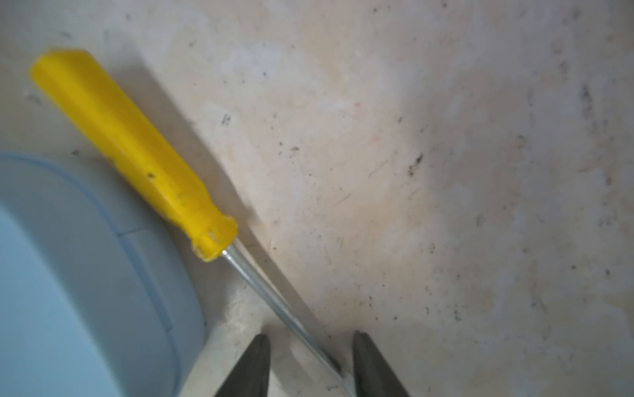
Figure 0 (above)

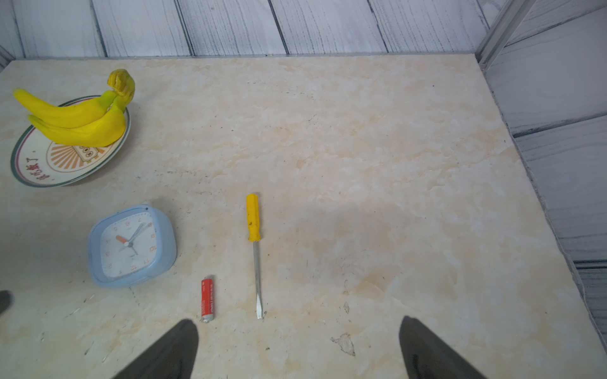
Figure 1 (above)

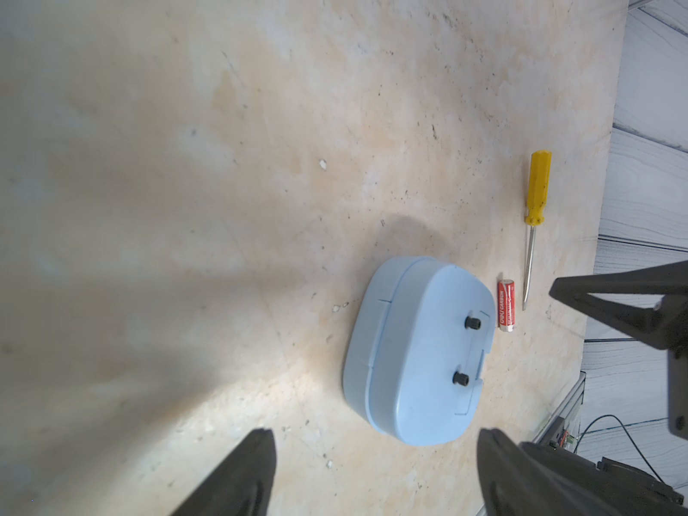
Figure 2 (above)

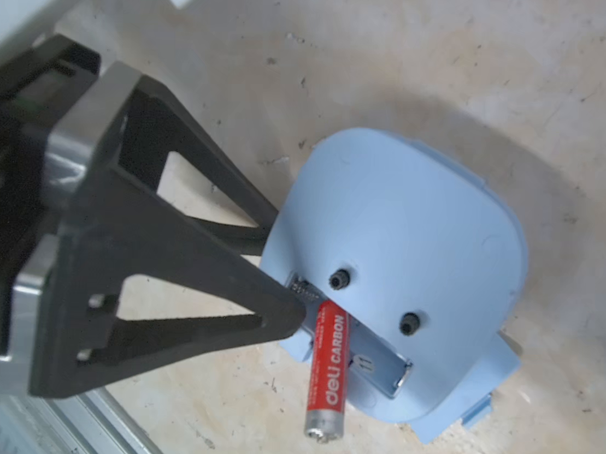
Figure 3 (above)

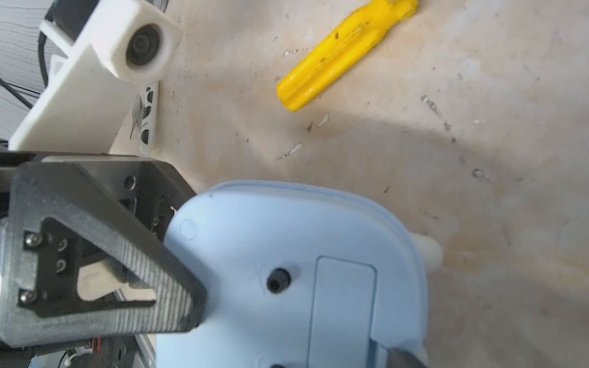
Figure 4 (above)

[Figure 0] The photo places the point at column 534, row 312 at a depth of 0.093 metres.
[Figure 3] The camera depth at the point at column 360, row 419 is 0.174 metres.
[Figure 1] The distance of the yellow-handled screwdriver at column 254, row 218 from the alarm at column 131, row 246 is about 0.156 metres.
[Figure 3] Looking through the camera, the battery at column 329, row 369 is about 0.124 metres away.
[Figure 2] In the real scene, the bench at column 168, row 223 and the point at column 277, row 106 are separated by 0.057 metres, point to point.
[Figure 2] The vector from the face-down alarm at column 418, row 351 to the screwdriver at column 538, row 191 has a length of 0.238 metres.
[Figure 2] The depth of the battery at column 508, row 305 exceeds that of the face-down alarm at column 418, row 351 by 0.127 metres.
